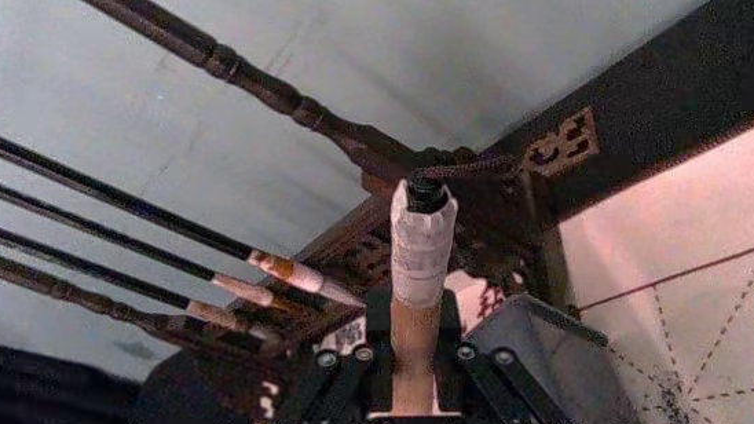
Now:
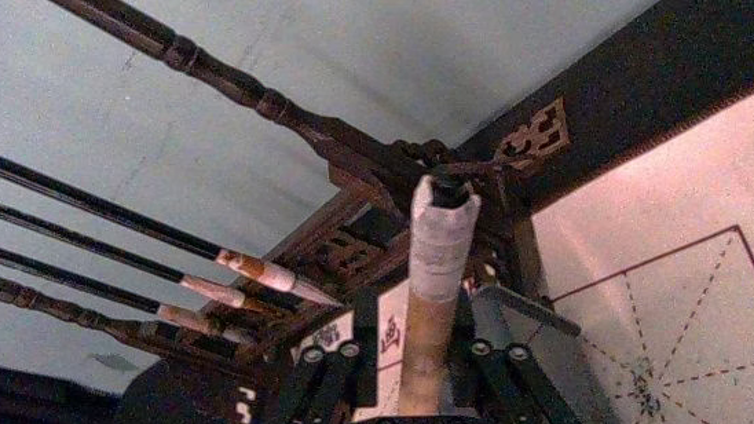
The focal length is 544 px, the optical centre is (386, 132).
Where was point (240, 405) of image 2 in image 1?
[263, 399]
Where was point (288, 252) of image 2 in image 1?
[317, 254]
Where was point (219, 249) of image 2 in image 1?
[251, 250]
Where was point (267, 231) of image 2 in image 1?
[297, 233]
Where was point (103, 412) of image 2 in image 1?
[126, 399]
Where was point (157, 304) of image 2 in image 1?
[187, 300]
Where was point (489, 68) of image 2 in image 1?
[517, 74]
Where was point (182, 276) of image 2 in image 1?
[213, 274]
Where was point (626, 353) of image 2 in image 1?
[655, 365]
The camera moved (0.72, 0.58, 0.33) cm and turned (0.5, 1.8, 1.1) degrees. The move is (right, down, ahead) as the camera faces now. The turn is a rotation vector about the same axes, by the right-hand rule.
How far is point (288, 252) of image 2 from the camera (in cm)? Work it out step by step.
In image 1: (317, 254)
Lens distortion: small
Without the rotation = (317, 254) rotated by (-0.5, -1.8, -1.1) degrees = (302, 261)
Disparity in x = 302 - 288 = 14 px
Pixels from centre = 302 - 386 = -84 px
Depth = (focal length * move right - pixels from centre * move ahead) / disparity = (544 * 0.72 - (-84) * 0.33) / 14 = (391.68 - (-27.72)) / 14 = 419.4 / 14 = 30.0 cm
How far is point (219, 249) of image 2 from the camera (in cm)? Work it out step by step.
In image 1: (251, 250)
Lens distortion: small
Without the rotation = (251, 250) rotated by (-0.5, -1.8, -1.1) degrees = (235, 259)
Disparity in x = 235 - 219 = 16 px
Pixels from centre = 235 - 386 = -151 px
Depth = (focal length * move right - pixels from centre * move ahead) / disparity = (544 * 0.72 - (-151) * 0.33) / 16 = (391.68 - (-49.83)) / 16 = 441.51 / 16 = 27.6 cm
